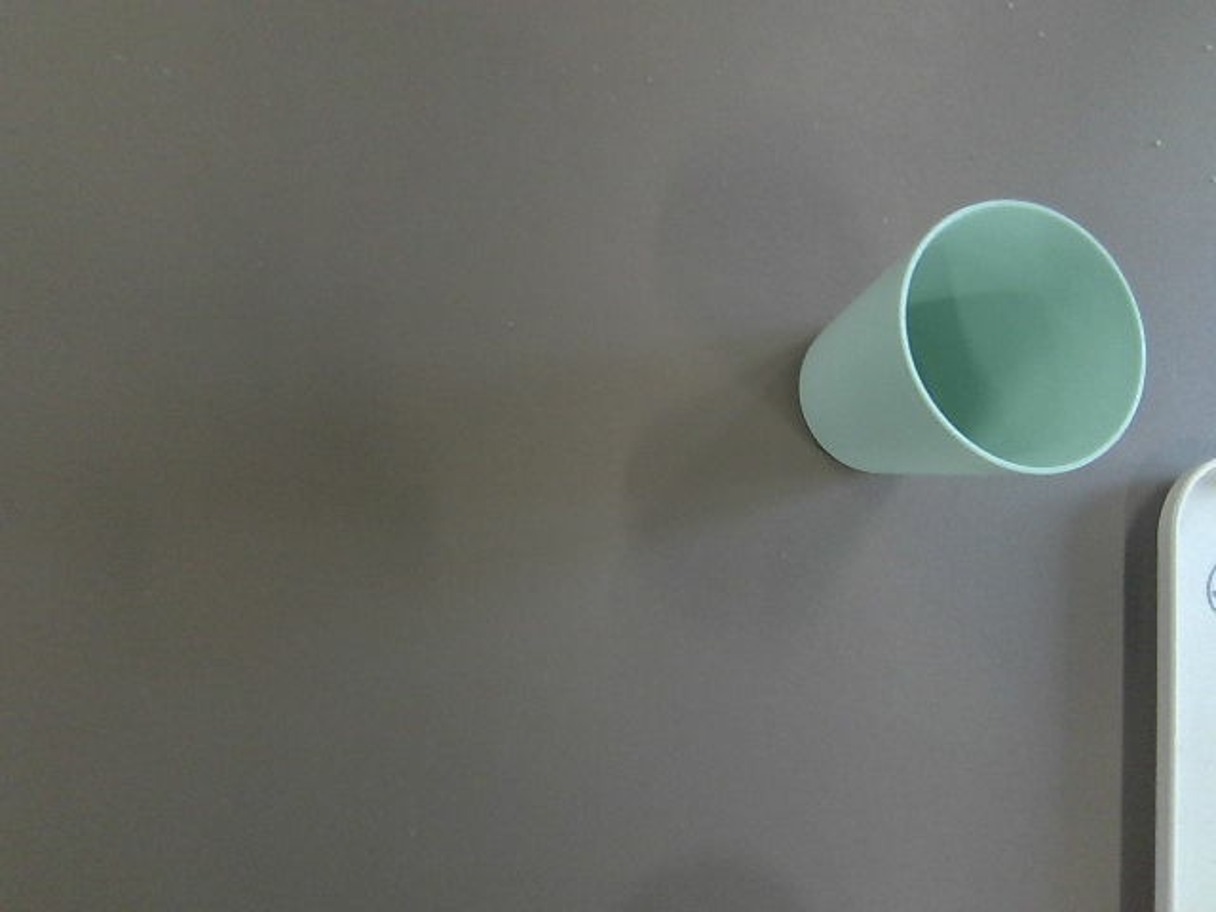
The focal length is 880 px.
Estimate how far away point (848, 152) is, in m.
0.327
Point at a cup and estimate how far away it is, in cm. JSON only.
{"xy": [990, 356], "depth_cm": 29.5}
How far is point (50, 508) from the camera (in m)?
0.248
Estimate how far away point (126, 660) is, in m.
0.248
